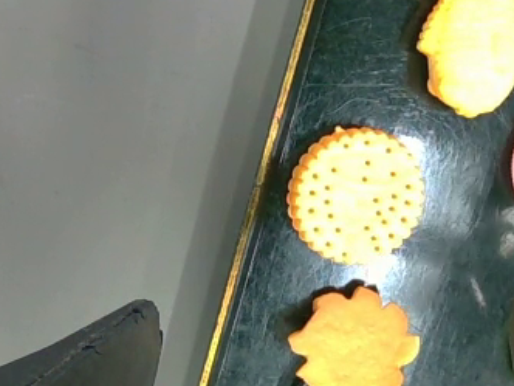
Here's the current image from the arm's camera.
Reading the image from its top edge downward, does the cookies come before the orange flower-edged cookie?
Yes.
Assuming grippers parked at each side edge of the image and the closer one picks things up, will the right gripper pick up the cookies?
Yes.
